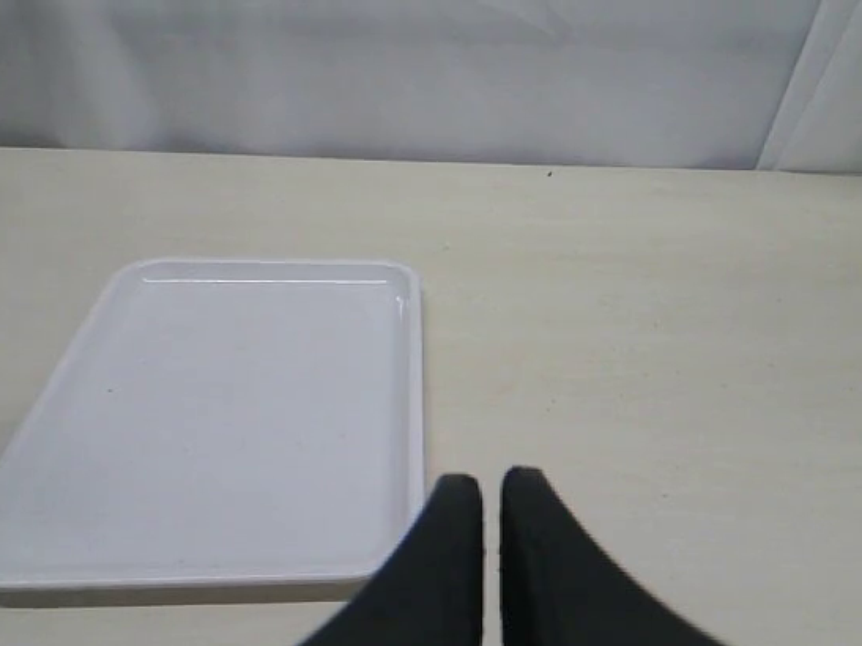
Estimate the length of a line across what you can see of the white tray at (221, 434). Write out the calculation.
Physical size ≈ 19.8 cm
Edge pixels: (22, 426), (421, 421)
Size in pixels = √((421 - 22)² + (426 - 421)²) = 399 px
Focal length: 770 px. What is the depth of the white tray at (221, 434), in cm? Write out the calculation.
Depth = focal length × physical size / size in pixels = 770 × 19.8 / 399 = 38.2 cm
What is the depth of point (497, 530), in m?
0.12
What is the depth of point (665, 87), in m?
0.69
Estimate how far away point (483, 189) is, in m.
0.67
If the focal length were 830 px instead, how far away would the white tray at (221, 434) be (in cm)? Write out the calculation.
Depth = focal length × physical size / size in pixels = 830 × 19.8 / 399 = 41.2 cm
